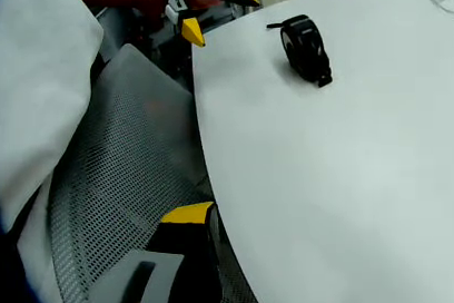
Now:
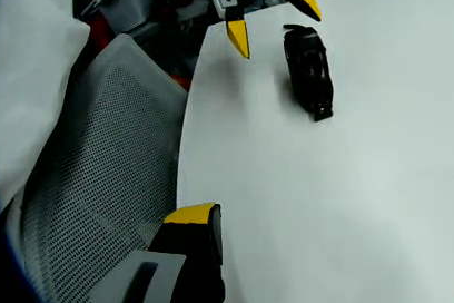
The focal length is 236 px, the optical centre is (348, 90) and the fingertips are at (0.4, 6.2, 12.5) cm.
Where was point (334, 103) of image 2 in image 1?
[332, 71]
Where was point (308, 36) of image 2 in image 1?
[301, 21]
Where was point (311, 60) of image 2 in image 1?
[310, 37]
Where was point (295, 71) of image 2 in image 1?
[295, 52]
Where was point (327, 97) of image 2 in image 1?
[325, 68]
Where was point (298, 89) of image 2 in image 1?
[299, 66]
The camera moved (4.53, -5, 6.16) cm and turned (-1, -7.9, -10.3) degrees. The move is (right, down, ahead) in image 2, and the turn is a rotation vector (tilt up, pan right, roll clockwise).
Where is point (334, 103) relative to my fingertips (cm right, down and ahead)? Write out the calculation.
Match in image 1: (332, 71)
Lens distortion: small
Corrected for the turn = (332, 71) rotated by (1, 7.9, 10.3) degrees = (368, 67)
Parallax in y = 67 - 103 = -36 px
Pixels from centre = 67 - 90 = -23 px
Depth = (focal length * move down - pixels from centre * move ahead) / parallax = (236 * (-5) - (-23) * 6.16) / (-36) = (-1180 - (-141.68)) / (-36) = -1038.32 / (-36) = 28.8 cm
Right of the camera = (x - centre x) * depth / focal length = (334 - 348) * 28.8 / 236 = -1.7 cm
Down from the camera = (y - centre y) * depth / focal length = (103 - 90) * 28.8 / 236 = 1.6 cm
From the fingertips = (right, down, depth) - fingertips = (-1.7, 1.6, 28.8) - (0.4, 6.2, 12.5) = (-2.1, -4.6, 16.3) cm
Would closing now pinch that exact spot? no
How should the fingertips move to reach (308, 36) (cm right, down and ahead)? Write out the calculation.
Match in image 1: (301, 21)
Lens distortion: small
Corrected for the turn = (301, 21) rotated by (1, 7.9, 10.3) degrees = (347, 13)
Parallax in x = 347 - 308 = 39 px
Pixels from centre = 347 - 348 = -1 px
Depth = (focal length * move right - pixels from centre * move ahead) / parallax = (236 * 4.53 - (-1) * 6.16) / 39 = (1069.08 - (-6.16)) / 39 = 1075.24 / 39 = 27.6 cm
Right of the camera ≈ -4.8 cm
Down from the camera ≈ -6.5 cm
From the fingertips = (right, down, depth) - fingertips = (-4.8, -6.5, 27.6) - (0.4, 6.2, 12.5) = (-5.2, -12.7, 15.1) cm
Would closing now pinch that exact spot? no
